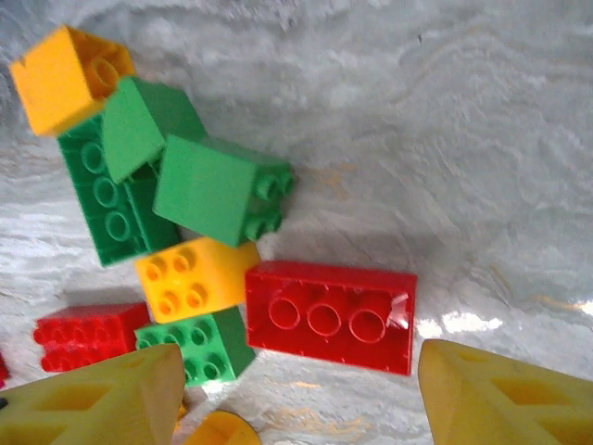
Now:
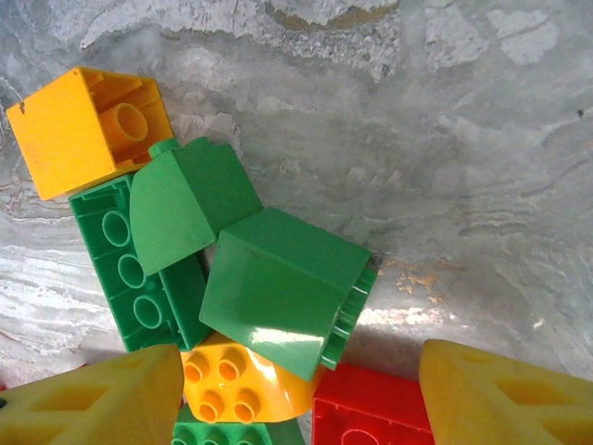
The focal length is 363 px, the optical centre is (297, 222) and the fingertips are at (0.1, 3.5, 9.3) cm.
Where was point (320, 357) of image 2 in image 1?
[242, 223]
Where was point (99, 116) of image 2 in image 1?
[80, 61]
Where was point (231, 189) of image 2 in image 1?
[180, 112]
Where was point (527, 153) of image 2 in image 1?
[390, 71]
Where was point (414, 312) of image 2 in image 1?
[326, 210]
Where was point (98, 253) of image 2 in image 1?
[79, 180]
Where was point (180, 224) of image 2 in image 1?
[139, 135]
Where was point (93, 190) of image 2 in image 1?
[76, 127]
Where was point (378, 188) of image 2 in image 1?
[292, 111]
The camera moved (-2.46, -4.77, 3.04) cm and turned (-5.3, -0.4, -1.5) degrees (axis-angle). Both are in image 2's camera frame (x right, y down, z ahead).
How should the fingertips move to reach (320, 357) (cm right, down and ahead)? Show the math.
In image 1: (242, 223)
Lens distortion: small
Without the rotation = (242, 223) rotated by (5.3, 0.4, 1.5) degrees = (245, 188)
Disparity in y = 188 - 357 = -169 px
Pixels from centre = 188 - 222 = -34 px
Depth = (focal length * move down - pixels from centre * move ahead) / disparity = (363 * (-4.77) - (-34) * 3.04) / (-169) = (-1731.51 - (-103.36)) / (-169) = -1628.15 / (-169) = 9.6 cm
Right of the camera = (x - centre x) * depth / focal length = (320 - 297) * 9.6 / 363 = 0.6 cm
Down from the camera = (y - centre y) * depth / focal length = (357 - 222) * 9.6 / 363 = 3.6 cm
From the fingertips = (right, down, depth) - fingertips = (0.6, 3.6, 9.6) - (0.1, 3.5, 9.3) = (0.5, 0.1, 0.3) cm
Between the fingers? yes
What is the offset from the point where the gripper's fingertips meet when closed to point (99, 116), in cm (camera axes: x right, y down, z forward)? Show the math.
In image 1: (80, 61)
Lens distortion: small
Without the rotation = (80, 61) rotated by (5.3, 0.4, 1.5) degrees = (78, 14)
Disparity in y = 14 - 116 = -102 px
Pixels from centre = 14 - 222 = -208 px
Depth = (focal length * move down - pixels from centre * move ahead) / disparity = (363 * (-4.77) - (-208) * 3.04) / (-102) = (-1731.51 - (-632.32)) / (-102) = -1099.19 / (-102) = 10.8 cm
Right of the camera = (x - centre x) * depth / focal length = (99 - 297) * 10.8 / 363 = -5.9 cm
Down from the camera = (y - centre y) * depth / focal length = (116 - 222) * 10.8 / 363 = -3.2 cm
From the fingertips = (right, down, depth) - fingertips = (-5.9, -3.2, 10.8) - (0.1, 3.5, 9.3) = (-6.0, -6.7, 1.5) cm
Between the fingers? no
